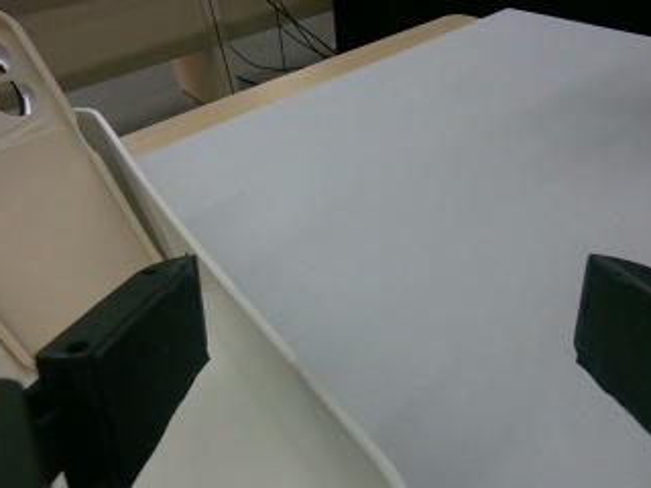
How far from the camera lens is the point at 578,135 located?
13.97 inches

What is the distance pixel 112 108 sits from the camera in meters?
2.166

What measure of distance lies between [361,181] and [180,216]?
13.5 cm

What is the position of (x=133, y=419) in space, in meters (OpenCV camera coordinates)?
(-0.030, 0.027, 0.070)

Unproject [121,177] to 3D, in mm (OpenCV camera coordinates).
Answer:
(-116, -38, 258)

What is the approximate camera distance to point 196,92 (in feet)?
6.795

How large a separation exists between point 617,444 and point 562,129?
0.903ft

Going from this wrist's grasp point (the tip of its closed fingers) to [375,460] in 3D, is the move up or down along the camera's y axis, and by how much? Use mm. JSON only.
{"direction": "down", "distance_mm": 40}

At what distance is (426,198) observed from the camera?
31.2 centimetres

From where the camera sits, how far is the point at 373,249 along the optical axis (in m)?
0.280

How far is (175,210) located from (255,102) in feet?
0.735

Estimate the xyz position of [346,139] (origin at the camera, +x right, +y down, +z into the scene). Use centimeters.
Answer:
(1.9, -9.1, 38.5)

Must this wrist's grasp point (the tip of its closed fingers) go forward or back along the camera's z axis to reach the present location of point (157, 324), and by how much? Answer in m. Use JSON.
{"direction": "back", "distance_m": 0.035}

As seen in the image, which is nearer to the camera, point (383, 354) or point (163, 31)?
point (383, 354)

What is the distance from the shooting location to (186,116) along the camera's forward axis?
0.503 meters

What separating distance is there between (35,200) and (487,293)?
249 mm

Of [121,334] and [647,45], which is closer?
[121,334]

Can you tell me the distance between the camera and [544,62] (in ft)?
1.530

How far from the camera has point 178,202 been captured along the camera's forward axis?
1.120 feet

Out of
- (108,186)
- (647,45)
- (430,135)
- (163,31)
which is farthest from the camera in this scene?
(163,31)

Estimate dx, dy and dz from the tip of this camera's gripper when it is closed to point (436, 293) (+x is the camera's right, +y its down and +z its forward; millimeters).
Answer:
(46, 21, 135)

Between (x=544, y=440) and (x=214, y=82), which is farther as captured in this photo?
(x=214, y=82)

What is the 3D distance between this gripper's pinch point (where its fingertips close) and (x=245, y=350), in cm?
9.0

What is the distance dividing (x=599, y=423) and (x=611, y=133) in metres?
0.269

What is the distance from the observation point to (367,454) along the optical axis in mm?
99

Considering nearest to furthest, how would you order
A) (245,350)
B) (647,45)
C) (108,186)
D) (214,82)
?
(245,350) < (108,186) < (647,45) < (214,82)

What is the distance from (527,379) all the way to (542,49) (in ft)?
1.435
